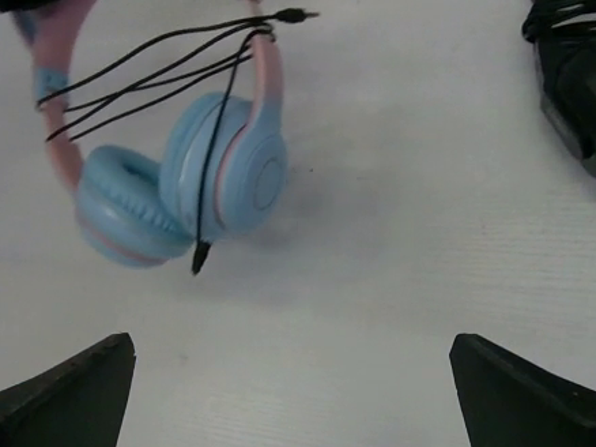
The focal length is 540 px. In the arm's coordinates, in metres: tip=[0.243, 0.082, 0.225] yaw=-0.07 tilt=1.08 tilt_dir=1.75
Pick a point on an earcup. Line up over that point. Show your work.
Earcup: pixel (125, 224)
Where the gripper would land: (442, 354)
Gap right in the image: about -0.153 m
Gap up in the image: about 0.077 m
Image right, in the arm's axes = (cos(yaw), sin(yaw)) = (cos(-0.07), sin(-0.07)) = (0.998, -0.070)
Image up, in the arm's axes = (-sin(yaw), cos(yaw)) = (0.070, 0.998)
Move = gap right * image right + gap up * image up = -0.153 * (0.998, -0.070) + 0.077 * (0.070, 0.998) = (-0.147, 0.088) m
Target = tip + move = (0.243, 0.082) + (-0.147, 0.088) = (0.096, 0.170) m
Length of the move = sqrt((-0.147)^2 + 0.088^2) = 0.171 m
Lined up before moving (within 0.02 m)? 0.171 >= 0.02, so no
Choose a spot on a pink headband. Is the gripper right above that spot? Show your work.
Pink headband: pixel (56, 23)
Where the gripper would land: (442, 354)
Gap right in the image: about -0.214 m
Gap up in the image: about 0.220 m
Image right, in the arm's axes = (cos(yaw), sin(yaw)) = (cos(-0.07), sin(-0.07)) = (0.998, -0.070)
Image up, in the arm's axes = (-sin(yaw), cos(yaw)) = (0.070, 0.998)
Move = gap right * image right + gap up * image up = -0.214 * (0.998, -0.070) + 0.220 * (0.070, 0.998) = (-0.198, 0.235) m
Target = tip + move = (0.243, 0.082) + (-0.198, 0.235) = (0.045, 0.317) m
Length of the move = sqrt((-0.198)^2 + 0.235^2) = 0.307 m
Lined up (within 0.02 m)? 0.307 >= 0.02, so no
